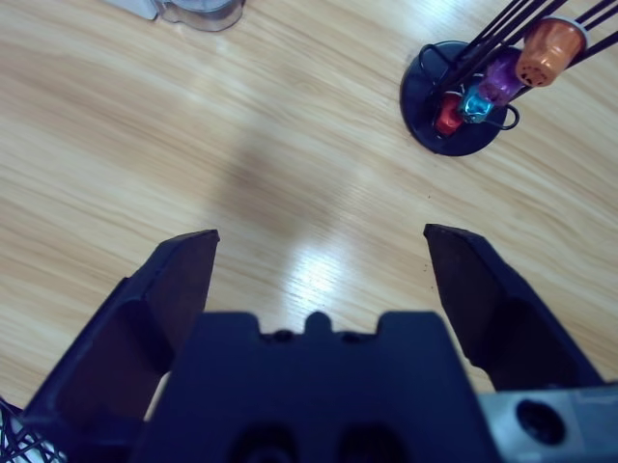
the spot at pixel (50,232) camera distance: 25.2 cm
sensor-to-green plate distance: Green plate not found
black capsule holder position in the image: (417,102)
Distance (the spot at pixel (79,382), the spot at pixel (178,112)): 26.4 cm
